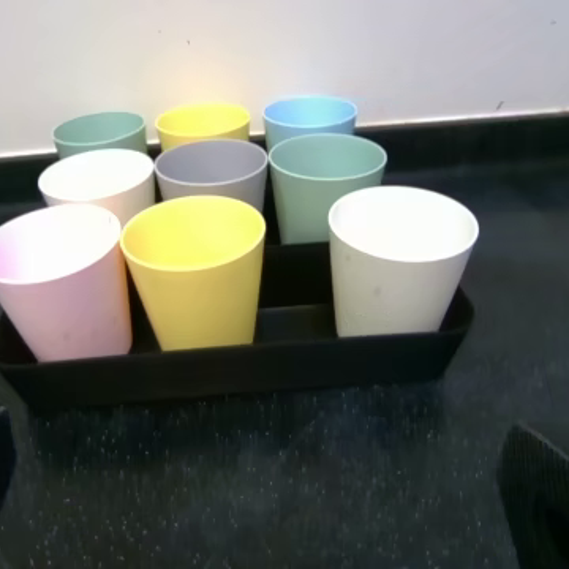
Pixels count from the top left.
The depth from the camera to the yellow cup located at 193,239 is 12 inches.
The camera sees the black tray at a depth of 11 inches.
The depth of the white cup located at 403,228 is 11 inches.
